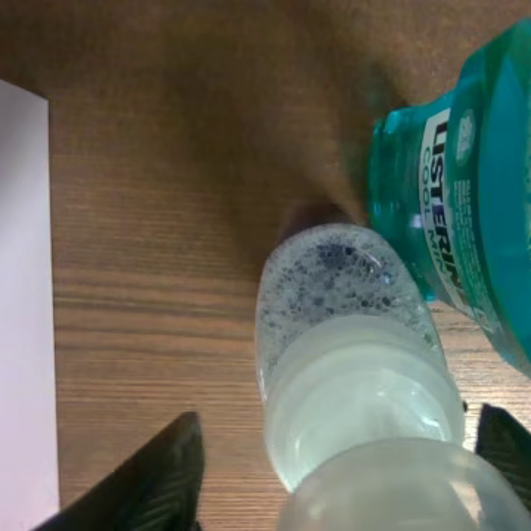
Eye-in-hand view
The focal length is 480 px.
distance left right from fingers to the teal bottle, in cm? Round it. Answer: 3 centimetres right
If the end effector travels 1 centimetre straight along where it's pointed, does it stop short of the teal bottle? Write 1 for yes and 0 for no. Answer: 1
Which direction, up or down in its own view, must the hand go to point right at the teal bottle? Answer: up
